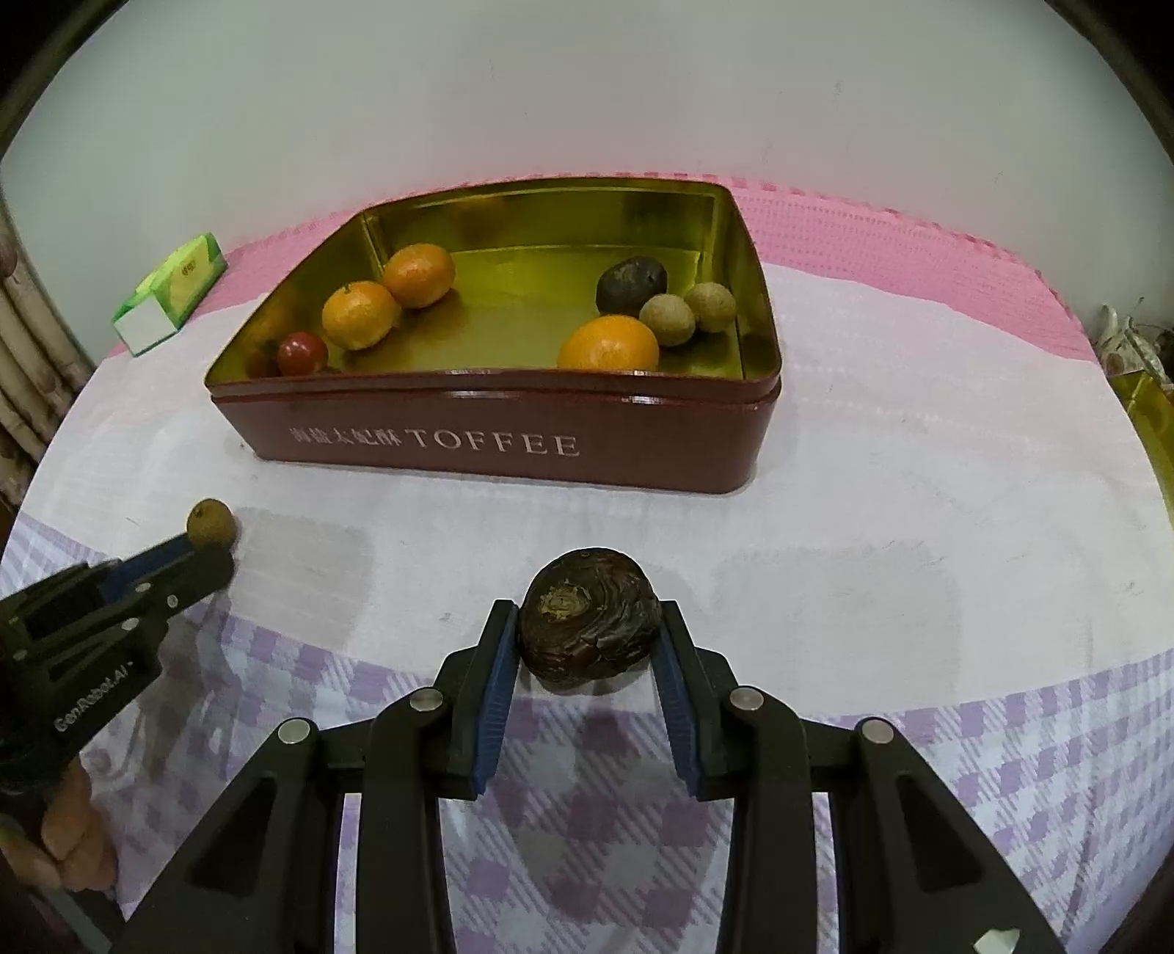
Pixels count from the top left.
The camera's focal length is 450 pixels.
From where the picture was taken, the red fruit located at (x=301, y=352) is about 19.1 cm away.
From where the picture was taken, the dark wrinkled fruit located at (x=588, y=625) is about 10.4 cm away.
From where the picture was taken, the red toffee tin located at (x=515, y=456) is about 15.1 cm away.
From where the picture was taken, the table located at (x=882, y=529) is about 14.0 cm away.
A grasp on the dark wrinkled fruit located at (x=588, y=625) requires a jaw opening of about 3.6 cm.
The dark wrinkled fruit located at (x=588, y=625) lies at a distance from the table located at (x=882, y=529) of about 11.6 cm.
